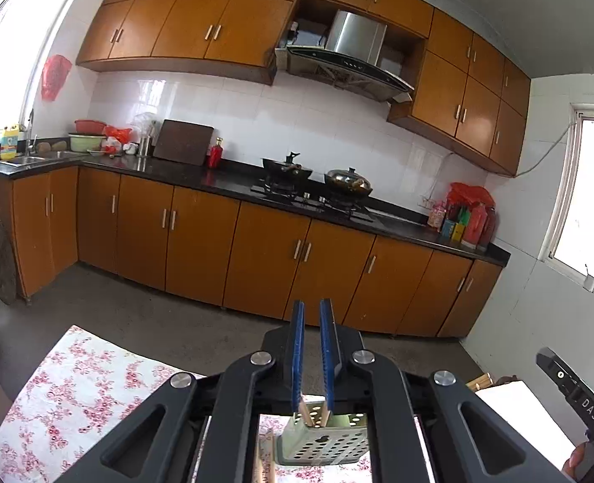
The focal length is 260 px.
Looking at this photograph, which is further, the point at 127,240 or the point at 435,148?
the point at 435,148

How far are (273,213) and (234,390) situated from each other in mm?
1288

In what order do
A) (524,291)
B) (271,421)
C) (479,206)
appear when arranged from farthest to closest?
(479,206) > (524,291) > (271,421)

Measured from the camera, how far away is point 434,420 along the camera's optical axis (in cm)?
5.3

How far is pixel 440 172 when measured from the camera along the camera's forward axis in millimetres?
1864

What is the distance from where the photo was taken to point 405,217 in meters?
1.957

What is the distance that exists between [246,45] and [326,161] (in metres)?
0.988

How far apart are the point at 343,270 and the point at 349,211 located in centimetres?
35.3

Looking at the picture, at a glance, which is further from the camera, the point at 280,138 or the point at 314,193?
the point at 280,138

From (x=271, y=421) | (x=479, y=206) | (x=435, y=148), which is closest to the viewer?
(x=271, y=421)

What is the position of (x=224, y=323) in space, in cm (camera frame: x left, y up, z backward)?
(43.7, -49.0, -146.4)

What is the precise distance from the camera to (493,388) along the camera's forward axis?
0.487m

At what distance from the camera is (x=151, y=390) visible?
32.0 cm

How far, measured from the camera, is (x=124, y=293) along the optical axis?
1.369 metres

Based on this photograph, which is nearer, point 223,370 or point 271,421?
point 271,421

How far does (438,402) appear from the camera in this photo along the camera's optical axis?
5.4 cm

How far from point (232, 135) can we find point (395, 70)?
1.339 metres

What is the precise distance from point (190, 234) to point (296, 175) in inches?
26.86

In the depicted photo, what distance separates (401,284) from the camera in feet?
4.983

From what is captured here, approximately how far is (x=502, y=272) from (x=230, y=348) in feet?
6.563

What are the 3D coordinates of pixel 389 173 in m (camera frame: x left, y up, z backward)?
(-0.707, 0.521, -1.859)

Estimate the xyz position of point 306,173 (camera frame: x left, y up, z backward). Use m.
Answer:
(-0.053, 0.399, -1.481)

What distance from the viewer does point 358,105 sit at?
5.528 ft
